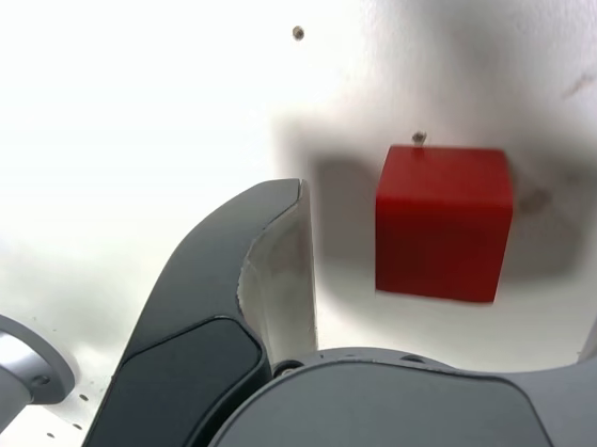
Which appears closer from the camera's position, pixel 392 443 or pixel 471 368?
pixel 392 443

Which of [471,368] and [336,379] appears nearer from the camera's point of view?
[336,379]

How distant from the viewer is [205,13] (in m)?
0.15

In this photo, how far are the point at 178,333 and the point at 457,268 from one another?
3.75 inches

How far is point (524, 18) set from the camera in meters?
0.13

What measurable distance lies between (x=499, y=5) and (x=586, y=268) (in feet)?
0.36

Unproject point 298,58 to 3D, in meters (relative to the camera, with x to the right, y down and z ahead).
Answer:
(0.000, -0.061, 0.154)

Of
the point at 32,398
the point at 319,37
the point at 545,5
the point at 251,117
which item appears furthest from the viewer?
the point at 32,398

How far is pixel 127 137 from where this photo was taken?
0.20 meters

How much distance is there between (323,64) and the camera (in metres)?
0.15

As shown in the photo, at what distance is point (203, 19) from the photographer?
0.512 feet

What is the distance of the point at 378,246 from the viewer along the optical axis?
139mm

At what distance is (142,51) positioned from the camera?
17.1cm

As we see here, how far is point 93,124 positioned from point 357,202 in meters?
0.13

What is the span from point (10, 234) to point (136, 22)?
181 millimetres

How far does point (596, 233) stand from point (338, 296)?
0.12 m

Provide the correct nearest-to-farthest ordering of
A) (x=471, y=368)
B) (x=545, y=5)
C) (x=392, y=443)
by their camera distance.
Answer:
(x=392, y=443)
(x=545, y=5)
(x=471, y=368)

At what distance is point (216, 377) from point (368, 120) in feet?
0.39

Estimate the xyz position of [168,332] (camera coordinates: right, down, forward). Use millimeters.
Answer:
(-23, 19, 73)

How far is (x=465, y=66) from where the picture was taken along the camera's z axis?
13.9 centimetres

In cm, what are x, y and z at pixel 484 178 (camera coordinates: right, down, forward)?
(6.0, -1.5, 13.4)

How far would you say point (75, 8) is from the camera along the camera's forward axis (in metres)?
0.17

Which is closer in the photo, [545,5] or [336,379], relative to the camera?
[336,379]
